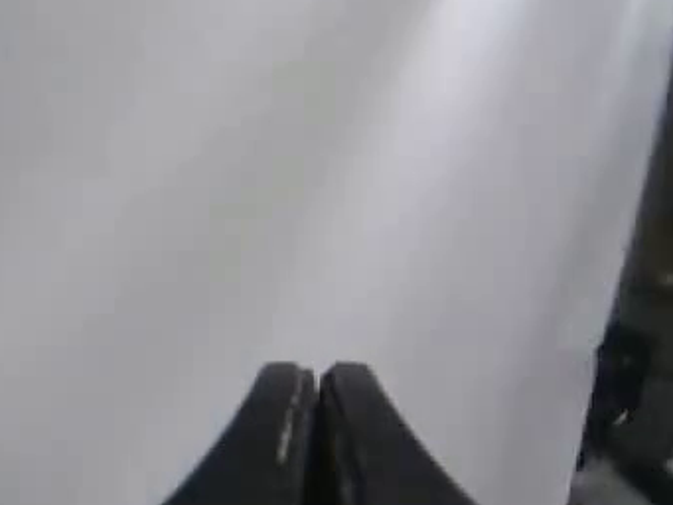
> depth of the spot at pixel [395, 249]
roughly 0.856 meters
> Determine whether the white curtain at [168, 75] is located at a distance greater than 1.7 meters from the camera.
nope
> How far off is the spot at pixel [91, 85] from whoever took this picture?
roughly 0.813 meters
